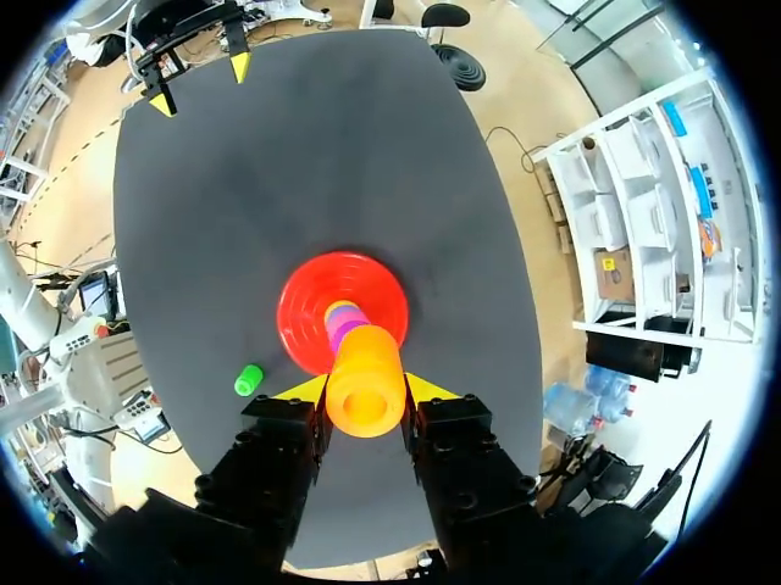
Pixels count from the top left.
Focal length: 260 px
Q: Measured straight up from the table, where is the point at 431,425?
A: 10.7 inches
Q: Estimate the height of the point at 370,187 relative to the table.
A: 0.0 inches
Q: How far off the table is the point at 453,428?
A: 10.8 inches
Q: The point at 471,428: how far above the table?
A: 10.8 inches
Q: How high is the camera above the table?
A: 13.5 inches
